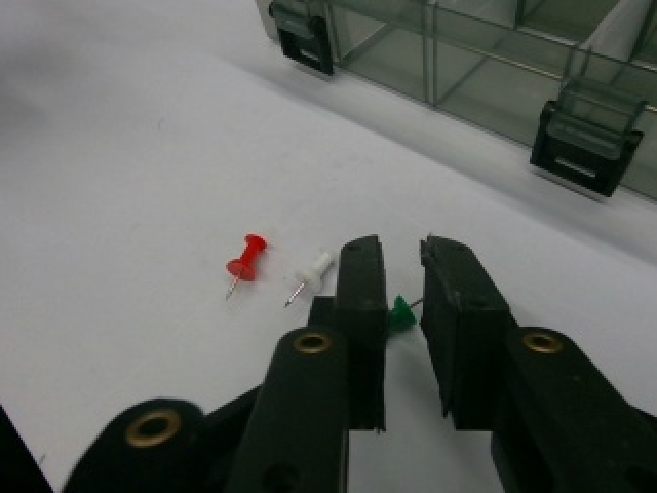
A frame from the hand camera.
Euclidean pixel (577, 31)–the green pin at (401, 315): 5 inches
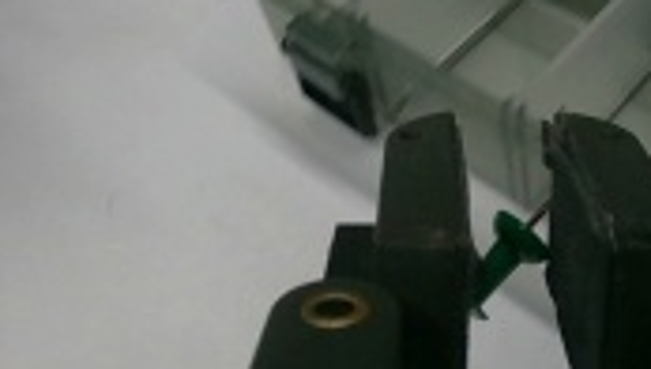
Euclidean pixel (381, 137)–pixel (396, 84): 1 inch
